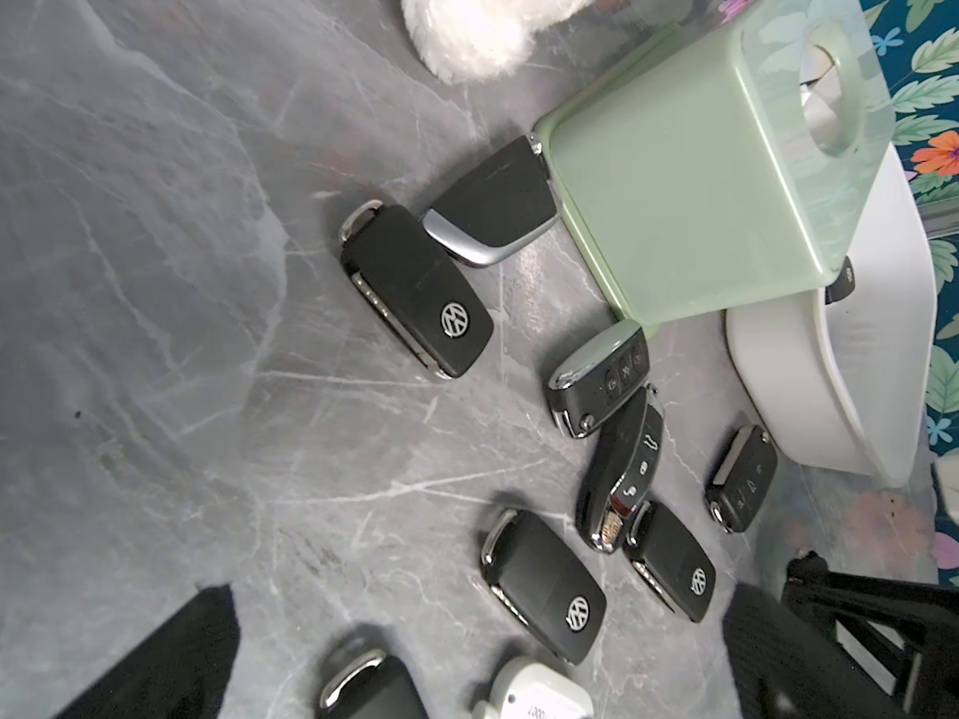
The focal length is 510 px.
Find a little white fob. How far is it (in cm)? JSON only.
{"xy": [538, 707], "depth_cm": 19.8}
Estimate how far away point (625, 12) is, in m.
0.320
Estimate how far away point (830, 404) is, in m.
0.299
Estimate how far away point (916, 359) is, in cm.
39.6
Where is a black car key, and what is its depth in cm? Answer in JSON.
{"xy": [401, 270], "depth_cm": 18.4}
